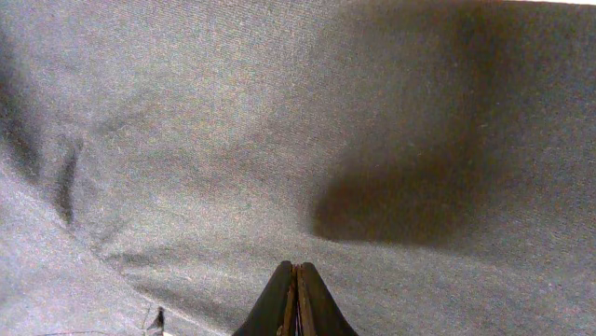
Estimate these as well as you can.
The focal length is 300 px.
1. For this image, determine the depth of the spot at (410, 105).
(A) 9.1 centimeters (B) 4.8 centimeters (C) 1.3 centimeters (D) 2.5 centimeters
(A) 9.1 centimeters
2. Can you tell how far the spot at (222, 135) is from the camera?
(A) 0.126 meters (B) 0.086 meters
(A) 0.126 meters
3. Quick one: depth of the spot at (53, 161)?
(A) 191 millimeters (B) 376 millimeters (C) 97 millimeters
(A) 191 millimeters
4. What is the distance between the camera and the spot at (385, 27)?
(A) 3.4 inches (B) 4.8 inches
(A) 3.4 inches
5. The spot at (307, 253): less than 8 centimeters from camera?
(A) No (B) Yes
(A) No
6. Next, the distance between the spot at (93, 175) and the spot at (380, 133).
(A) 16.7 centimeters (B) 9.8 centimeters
(A) 16.7 centimeters
